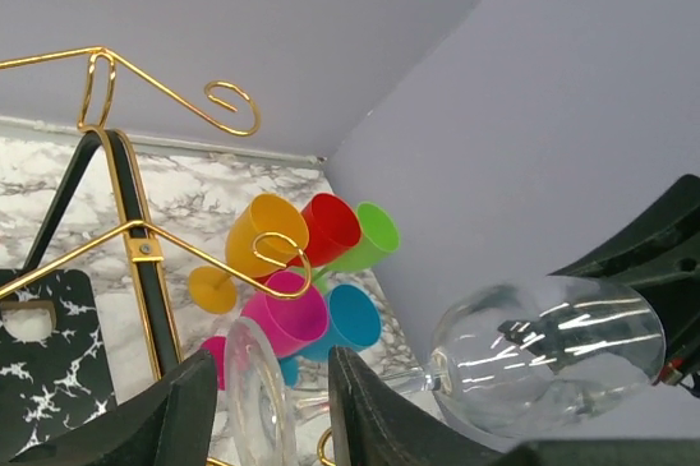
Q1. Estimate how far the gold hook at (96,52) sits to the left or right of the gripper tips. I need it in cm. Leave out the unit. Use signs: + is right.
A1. -13.2

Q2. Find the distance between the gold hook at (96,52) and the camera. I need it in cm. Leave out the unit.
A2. 35.2

